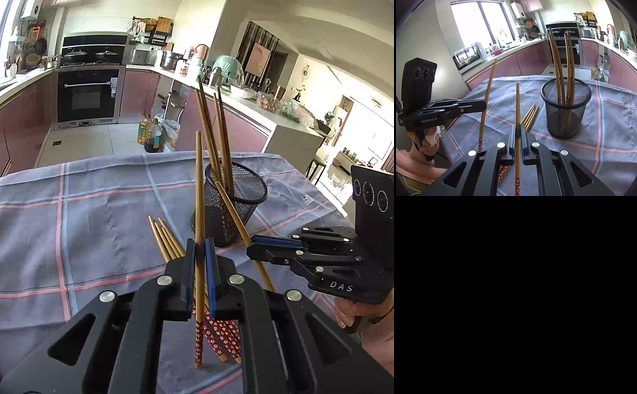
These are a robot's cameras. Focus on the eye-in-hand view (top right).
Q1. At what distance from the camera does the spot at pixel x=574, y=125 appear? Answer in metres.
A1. Its depth is about 0.136 metres.

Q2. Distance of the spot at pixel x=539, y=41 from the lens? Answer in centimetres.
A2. That's 156.0 centimetres.

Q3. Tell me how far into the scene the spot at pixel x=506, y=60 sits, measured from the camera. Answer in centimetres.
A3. About 93.3 centimetres from the camera.

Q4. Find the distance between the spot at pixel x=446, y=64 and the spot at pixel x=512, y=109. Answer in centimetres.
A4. About 50.3 centimetres, straight-line.

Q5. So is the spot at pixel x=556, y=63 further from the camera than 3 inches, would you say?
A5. Yep

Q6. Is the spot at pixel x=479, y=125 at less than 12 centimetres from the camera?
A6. Nope

